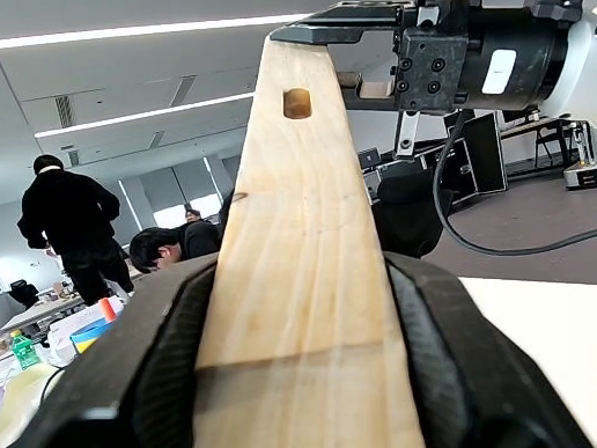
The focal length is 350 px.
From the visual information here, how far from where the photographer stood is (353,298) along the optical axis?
0.072 meters

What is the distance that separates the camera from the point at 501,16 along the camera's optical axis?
17.3cm

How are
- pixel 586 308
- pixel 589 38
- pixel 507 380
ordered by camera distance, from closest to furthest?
pixel 507 380, pixel 589 38, pixel 586 308

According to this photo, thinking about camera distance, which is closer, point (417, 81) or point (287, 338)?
point (287, 338)

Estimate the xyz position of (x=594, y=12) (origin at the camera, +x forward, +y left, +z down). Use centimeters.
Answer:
(17.3, -14.3, -10.3)

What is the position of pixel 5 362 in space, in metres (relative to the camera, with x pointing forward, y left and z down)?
(1.433, 1.223, 0.579)

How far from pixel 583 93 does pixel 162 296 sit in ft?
0.719

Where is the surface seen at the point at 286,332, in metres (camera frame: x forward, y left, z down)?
(0.068, 0.002, 0.021)

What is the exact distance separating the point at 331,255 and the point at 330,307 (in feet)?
0.046

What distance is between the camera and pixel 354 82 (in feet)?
0.676

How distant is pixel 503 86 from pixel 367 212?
13.7cm

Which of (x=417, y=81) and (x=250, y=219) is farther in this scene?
(x=417, y=81)

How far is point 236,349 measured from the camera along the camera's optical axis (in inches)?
2.62

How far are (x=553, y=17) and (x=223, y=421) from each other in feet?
0.709

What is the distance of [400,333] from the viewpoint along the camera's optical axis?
0.219 ft

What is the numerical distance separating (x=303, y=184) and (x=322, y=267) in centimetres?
3.3

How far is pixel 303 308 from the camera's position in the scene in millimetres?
71

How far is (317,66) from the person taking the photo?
17.8cm

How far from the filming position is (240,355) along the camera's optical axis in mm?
66

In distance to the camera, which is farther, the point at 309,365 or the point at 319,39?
the point at 319,39

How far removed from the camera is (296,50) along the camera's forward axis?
7.63 inches

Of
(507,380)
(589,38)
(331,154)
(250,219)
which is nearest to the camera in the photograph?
(507,380)
